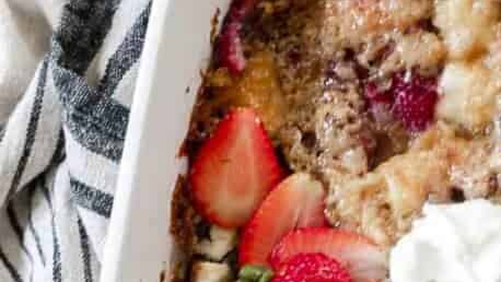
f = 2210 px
(1) Report the depth value at the sliced strawberry at (234, 169). Answer in a sentence.
Solution: Measured from the camera, the sliced strawberry at (234, 169) is 716 millimetres away.
(2) Can you tell how far pixel (417, 47) is from the camera? Answer in a sentence.
Solution: The distance between the lens and pixel (417, 47) is 725 millimetres.
(3) how far away is pixel (443, 164) from the camera in this shot
Answer in a sentence.
Solution: The z-distance from the camera to pixel (443, 164) is 715 millimetres.
(4) Say the depth of pixel (416, 79). Answer in a sentence.
Solution: Judging by eye, pixel (416, 79) is 724 millimetres from the camera.
(5) i need the depth for pixel (222, 62)
Answer in a sentence.
Solution: Measured from the camera, pixel (222, 62) is 734 millimetres away.
(6) If you stretched a string from the sliced strawberry at (234, 169) straight to pixel (222, 62), how long would it be? Answer in a sentence.
Solution: The segment joining the sliced strawberry at (234, 169) and pixel (222, 62) has a length of 40 millimetres.
